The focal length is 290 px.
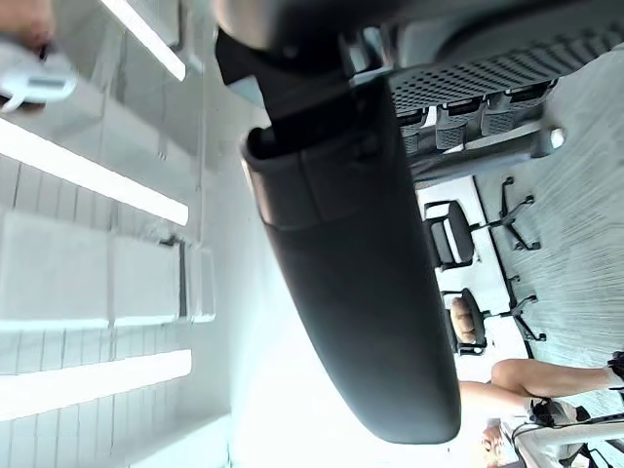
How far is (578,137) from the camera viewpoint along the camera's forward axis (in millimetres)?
1113

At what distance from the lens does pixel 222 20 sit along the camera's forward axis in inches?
1.71

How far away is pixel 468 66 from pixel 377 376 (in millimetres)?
73

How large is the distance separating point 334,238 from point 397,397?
4.3 centimetres

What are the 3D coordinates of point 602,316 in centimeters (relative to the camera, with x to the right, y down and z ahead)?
(110.4, 31.2, 113.5)

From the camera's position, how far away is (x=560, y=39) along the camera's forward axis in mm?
56

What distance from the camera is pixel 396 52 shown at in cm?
5.5

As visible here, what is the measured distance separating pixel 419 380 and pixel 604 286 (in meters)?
1.494

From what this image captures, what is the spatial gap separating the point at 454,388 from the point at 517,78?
3.26 inches

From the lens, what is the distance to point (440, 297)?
65 mm

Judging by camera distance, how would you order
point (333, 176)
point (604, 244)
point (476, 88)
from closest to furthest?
point (333, 176) → point (476, 88) → point (604, 244)

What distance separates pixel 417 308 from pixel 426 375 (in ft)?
0.060

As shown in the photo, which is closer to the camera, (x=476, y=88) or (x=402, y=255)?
(x=402, y=255)

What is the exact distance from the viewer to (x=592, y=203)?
1.100 metres

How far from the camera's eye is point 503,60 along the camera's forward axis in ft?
0.211

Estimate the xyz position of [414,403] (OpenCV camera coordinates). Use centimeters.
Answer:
(2.2, 3.9, 6.9)

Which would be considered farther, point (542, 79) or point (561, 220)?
point (561, 220)

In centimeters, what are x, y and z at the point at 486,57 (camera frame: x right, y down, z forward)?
(3.5, -3.8, 6.1)

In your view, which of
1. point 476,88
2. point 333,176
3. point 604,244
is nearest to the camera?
point 333,176

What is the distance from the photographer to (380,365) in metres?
0.065

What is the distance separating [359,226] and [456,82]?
0.176 ft

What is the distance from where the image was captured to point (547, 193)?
132.6 cm

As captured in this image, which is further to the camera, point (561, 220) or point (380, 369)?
point (561, 220)
